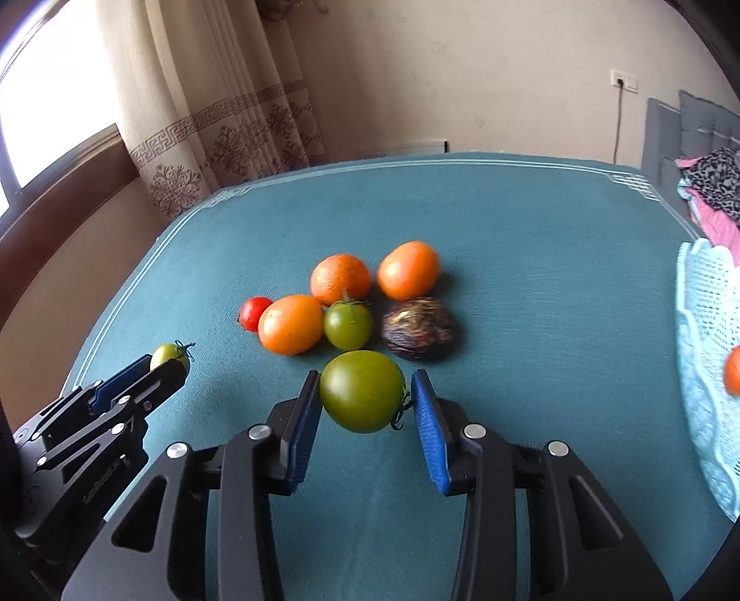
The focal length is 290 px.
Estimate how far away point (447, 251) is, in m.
0.22
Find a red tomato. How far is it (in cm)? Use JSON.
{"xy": [253, 307], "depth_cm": 18.3}
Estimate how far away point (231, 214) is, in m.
0.35
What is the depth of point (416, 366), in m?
0.16
